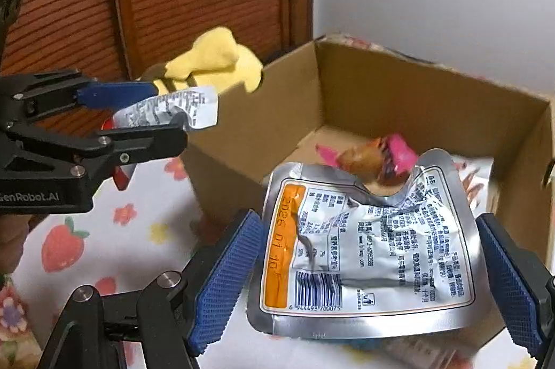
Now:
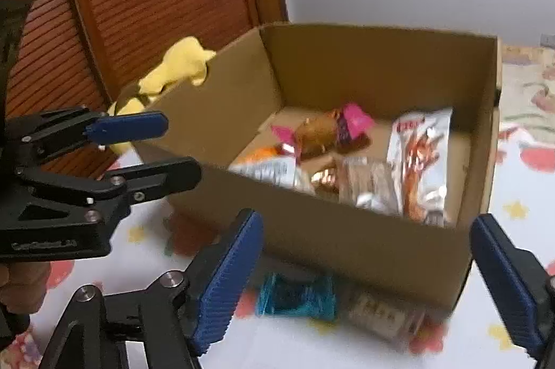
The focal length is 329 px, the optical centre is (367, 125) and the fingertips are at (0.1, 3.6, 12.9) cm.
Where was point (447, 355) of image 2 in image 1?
out of view
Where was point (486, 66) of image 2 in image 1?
[532, 125]
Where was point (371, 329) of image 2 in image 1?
[408, 361]
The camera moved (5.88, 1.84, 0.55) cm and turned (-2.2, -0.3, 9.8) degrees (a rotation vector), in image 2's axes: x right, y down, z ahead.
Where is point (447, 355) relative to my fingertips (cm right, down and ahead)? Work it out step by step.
Match in image 1: out of view, so can't triangulate
Depth ~ 18.9 cm
Right of the camera ~ 5.8 cm
Down from the camera ~ 16.6 cm
Offset = (right, down, depth) - fingertips = (5.8, 16.6, 18.9) - (0.1, 3.6, 12.9) = (5.7, 13.0, 6.0) cm
If I closed now, would that point be between the fingertips? no
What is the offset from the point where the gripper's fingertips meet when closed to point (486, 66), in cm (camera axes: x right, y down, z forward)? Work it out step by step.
Match in image 1: (532, 125)
Lens distortion: too large to triangulate
Depth ~ 32.9 cm
Right of the camera ~ 12.7 cm
Down from the camera ~ -6.3 cm
Offset = (right, down, depth) - fingertips = (12.7, -6.3, 32.9) - (0.1, 3.6, 12.9) = (12.6, -9.9, 20.0) cm
If I closed now, would that point be between the fingertips? no
